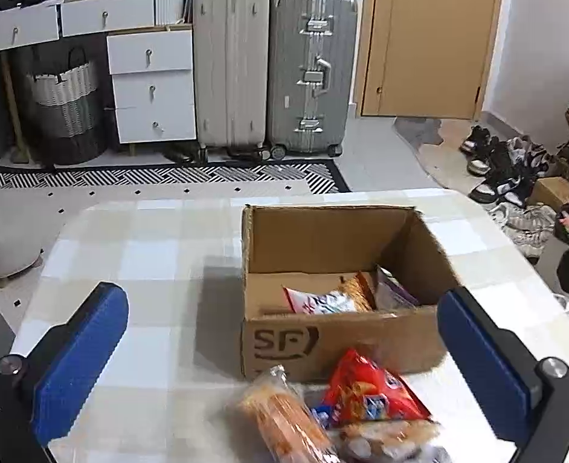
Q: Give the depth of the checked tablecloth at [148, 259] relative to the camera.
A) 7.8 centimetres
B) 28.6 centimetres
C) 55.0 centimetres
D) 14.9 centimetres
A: C)
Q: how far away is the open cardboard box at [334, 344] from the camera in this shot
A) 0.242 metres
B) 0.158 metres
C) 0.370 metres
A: C)
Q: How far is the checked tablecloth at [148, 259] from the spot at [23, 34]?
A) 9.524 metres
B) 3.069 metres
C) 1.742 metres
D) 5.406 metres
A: C)
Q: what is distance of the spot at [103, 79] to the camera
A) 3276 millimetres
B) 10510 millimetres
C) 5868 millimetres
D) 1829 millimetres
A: D)
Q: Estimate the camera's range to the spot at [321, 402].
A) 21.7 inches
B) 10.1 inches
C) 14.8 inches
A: C)
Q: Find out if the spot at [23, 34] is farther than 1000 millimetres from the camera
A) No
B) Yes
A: B)
